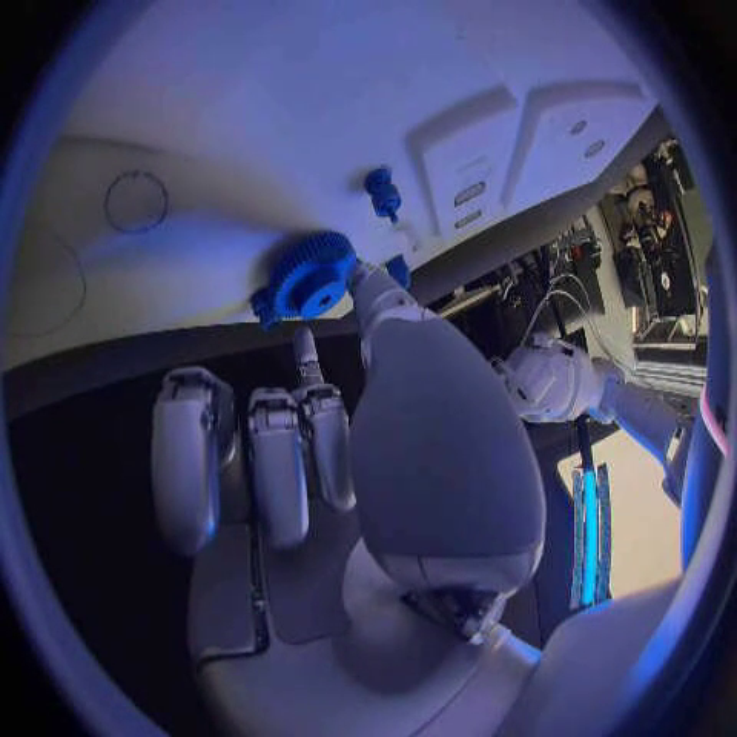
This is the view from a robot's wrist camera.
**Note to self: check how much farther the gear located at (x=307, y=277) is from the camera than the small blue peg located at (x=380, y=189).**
29 mm

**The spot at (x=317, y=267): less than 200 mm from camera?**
yes

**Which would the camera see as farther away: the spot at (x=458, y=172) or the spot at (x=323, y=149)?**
the spot at (x=458, y=172)

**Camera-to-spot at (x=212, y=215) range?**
61 mm

